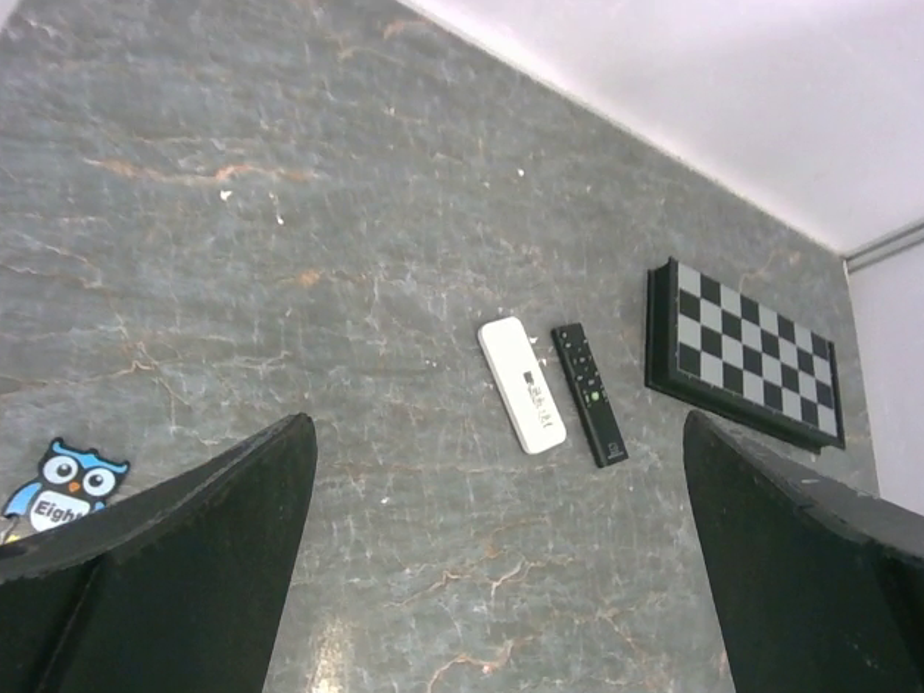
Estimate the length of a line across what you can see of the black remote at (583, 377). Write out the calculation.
Actual size ≈ 14.8 cm
Edge pixels: (565, 326), (613, 462)
Size in pixels = √((613 - 565)² + (462 - 326)²) = 144 px
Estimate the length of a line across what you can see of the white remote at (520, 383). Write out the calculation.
Actual size ≈ 13.2 cm
Edge pixels: (496, 321), (547, 448)
Size in pixels = √((547 - 496)² + (448 - 321)²) = 137 px
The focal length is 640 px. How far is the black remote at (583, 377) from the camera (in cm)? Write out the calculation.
Depth = focal length × actual size / size in pixels = 640 × 14.8 / 144 = 65.8 cm
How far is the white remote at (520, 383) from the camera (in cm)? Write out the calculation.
Depth = focal length × actual size / size in pixels = 640 × 13.2 / 137 = 61.7 cm
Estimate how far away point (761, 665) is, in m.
0.105
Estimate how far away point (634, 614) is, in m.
0.614
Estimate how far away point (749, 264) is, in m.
0.908
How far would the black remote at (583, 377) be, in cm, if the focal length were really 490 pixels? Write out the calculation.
Depth = focal length × actual size / size in pixels = 490 × 14.8 / 144 = 50.4 cm
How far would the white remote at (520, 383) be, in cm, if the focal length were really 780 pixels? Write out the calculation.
Depth = focal length × actual size / size in pixels = 780 × 13.2 / 137 = 75.2 cm
